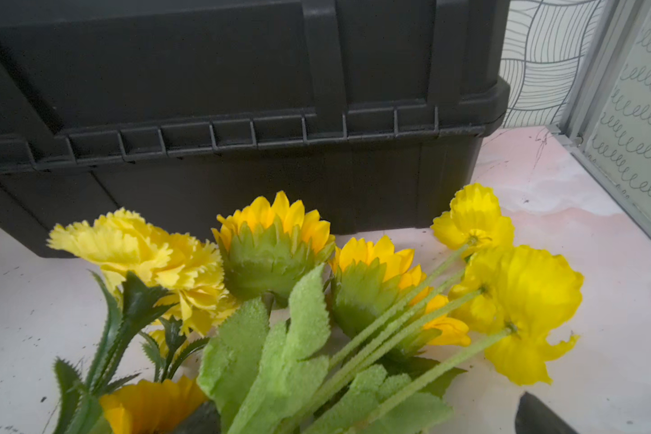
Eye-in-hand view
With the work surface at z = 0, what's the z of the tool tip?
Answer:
around 9.0 cm
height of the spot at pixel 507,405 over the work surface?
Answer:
around 0.0 cm
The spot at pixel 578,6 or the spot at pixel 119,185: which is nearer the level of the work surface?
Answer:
the spot at pixel 119,185
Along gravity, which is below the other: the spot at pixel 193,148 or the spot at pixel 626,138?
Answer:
the spot at pixel 626,138
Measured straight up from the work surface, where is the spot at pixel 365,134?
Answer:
around 10.1 cm
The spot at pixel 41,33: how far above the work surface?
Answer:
around 16.2 cm
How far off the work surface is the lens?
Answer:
around 19.3 cm
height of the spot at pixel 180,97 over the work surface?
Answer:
around 12.6 cm
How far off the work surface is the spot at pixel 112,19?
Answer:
around 16.5 cm
